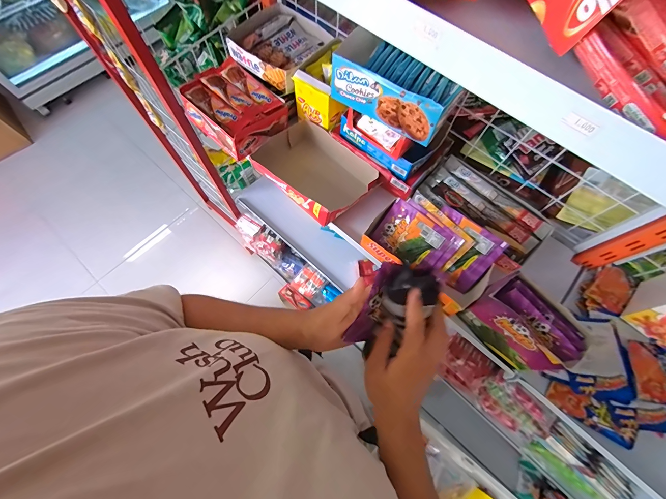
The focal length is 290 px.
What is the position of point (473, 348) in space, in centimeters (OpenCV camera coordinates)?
(37.0, 26.2, 77.7)

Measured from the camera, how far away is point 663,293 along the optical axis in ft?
1.52

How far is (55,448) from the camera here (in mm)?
153

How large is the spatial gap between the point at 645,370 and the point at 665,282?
0.15m

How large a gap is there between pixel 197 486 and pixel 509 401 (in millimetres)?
817

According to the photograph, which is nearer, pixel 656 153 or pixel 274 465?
pixel 656 153

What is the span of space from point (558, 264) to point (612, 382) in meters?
0.22

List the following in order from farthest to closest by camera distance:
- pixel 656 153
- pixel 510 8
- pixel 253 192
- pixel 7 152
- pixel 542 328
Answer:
pixel 7 152 > pixel 253 192 > pixel 542 328 > pixel 510 8 > pixel 656 153

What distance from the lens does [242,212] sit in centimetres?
117.5

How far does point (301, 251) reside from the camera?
1.24 meters

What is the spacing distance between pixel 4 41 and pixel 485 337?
2832 millimetres

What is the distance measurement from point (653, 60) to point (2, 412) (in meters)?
0.42

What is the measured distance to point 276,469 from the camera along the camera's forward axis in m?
0.22

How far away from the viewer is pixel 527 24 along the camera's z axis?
21.1 cm

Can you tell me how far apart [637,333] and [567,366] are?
8.89 inches

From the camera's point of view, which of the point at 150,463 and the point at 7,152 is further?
the point at 7,152

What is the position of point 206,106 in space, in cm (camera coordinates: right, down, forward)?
(-25.5, -28.7, 59.2)

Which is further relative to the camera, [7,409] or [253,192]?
[253,192]

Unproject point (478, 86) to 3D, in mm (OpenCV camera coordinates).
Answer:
(107, -120, 216)

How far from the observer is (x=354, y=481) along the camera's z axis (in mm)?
241

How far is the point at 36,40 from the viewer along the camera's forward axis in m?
1.77

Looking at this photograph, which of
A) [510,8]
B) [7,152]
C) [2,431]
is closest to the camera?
[2,431]

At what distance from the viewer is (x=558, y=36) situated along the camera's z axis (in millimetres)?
185
